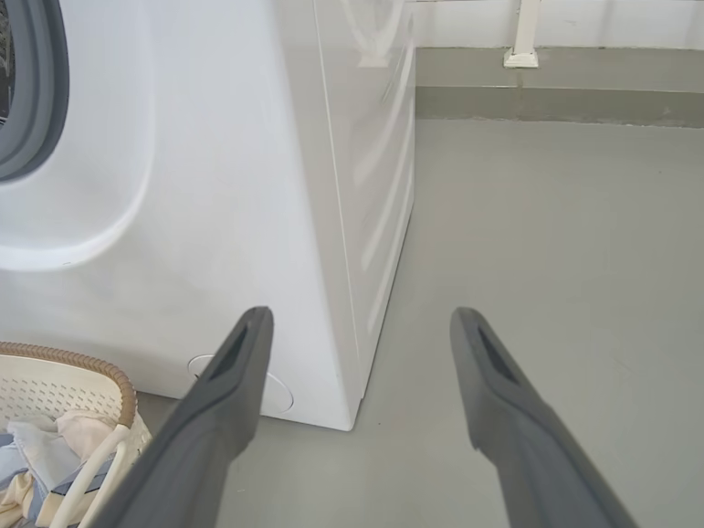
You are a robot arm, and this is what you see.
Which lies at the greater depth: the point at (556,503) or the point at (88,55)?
the point at (88,55)
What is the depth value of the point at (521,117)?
around 889 mm
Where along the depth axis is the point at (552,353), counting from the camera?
around 515 mm
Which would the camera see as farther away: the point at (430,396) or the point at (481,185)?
the point at (481,185)
